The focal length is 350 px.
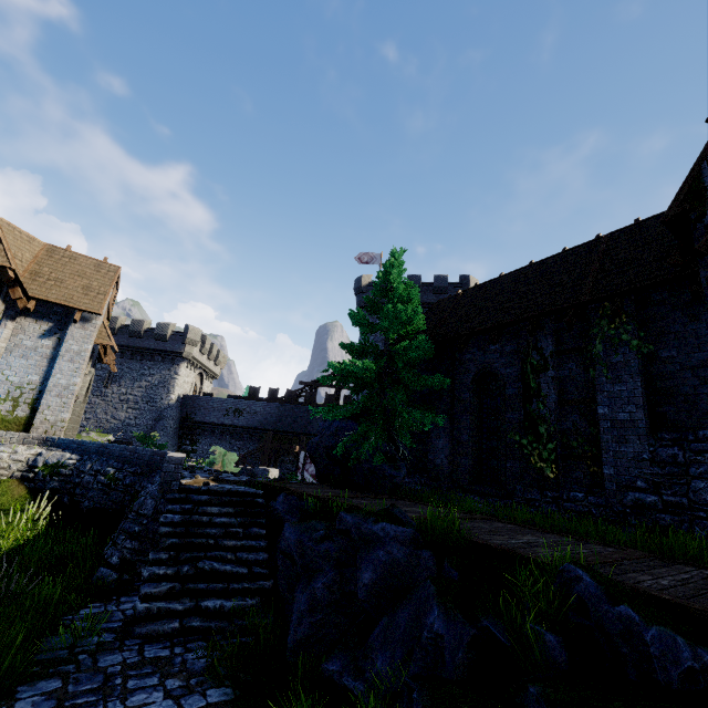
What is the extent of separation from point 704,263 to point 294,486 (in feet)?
34.6

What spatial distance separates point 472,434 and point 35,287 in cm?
1844

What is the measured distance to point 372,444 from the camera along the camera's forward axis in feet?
37.0

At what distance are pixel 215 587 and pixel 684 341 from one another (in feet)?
37.3

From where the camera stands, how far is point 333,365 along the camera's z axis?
11820mm

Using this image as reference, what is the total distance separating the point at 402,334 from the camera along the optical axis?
13180 mm

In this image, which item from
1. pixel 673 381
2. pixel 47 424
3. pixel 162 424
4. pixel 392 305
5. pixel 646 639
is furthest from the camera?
pixel 162 424

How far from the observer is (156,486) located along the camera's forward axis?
9.10 metres

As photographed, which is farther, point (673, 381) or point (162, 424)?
point (162, 424)

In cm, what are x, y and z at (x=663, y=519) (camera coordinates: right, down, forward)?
(662, 354, 758)

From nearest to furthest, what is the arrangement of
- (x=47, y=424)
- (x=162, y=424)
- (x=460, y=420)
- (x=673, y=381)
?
(x=673, y=381) → (x=460, y=420) → (x=47, y=424) → (x=162, y=424)

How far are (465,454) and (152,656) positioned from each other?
33.0ft

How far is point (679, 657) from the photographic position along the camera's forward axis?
8.18 ft

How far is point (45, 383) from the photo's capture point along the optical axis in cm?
1455

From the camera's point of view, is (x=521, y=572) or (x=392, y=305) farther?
(x=392, y=305)

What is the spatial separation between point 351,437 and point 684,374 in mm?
8653

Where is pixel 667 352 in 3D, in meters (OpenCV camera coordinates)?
(7.50, -0.04, 8.47)

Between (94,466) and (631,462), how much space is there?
1546cm

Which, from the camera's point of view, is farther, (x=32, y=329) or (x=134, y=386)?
(x=134, y=386)

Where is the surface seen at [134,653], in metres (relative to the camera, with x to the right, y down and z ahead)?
(-3.17, 4.32, 5.11)

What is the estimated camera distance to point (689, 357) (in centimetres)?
811

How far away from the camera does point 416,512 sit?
7797 millimetres

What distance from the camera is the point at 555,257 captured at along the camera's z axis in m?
13.0
